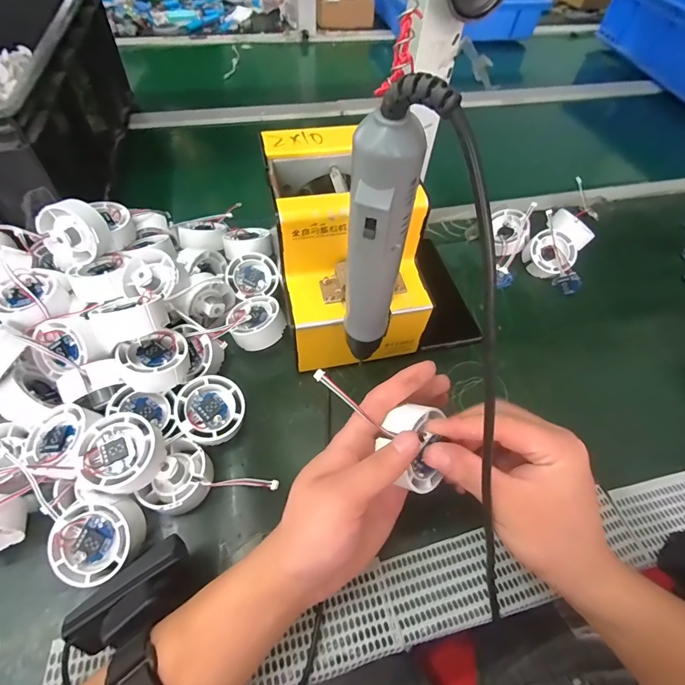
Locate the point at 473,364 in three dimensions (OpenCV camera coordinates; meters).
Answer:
(0.133, 0.022, 0.395)

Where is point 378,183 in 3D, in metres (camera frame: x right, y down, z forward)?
(0.016, -0.071, 0.173)

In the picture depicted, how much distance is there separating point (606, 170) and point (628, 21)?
1.177 ft

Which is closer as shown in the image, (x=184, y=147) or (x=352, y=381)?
(x=352, y=381)

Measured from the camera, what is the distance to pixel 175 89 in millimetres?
1047

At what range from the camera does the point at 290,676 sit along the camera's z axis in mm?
248

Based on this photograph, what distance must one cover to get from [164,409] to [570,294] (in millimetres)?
457

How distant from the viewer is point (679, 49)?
779 mm

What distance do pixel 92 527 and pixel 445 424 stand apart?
0.250 meters

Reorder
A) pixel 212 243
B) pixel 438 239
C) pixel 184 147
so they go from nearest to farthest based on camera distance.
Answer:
pixel 212 243, pixel 438 239, pixel 184 147

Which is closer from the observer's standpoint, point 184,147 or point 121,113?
point 121,113

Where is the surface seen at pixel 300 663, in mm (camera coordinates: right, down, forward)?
(-27, 208, 252)

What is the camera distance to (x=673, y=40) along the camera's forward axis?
31.01 inches

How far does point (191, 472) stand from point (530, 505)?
0.796 ft

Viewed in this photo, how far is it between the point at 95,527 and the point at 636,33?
51.99 inches

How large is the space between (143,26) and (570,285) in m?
1.035

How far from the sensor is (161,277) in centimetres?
35.6

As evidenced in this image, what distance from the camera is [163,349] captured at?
0.329 meters

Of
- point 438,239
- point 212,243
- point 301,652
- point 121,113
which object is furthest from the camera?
point 121,113

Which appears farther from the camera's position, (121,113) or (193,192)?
(193,192)

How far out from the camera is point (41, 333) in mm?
327

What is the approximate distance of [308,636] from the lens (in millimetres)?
260

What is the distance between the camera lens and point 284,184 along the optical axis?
351 mm
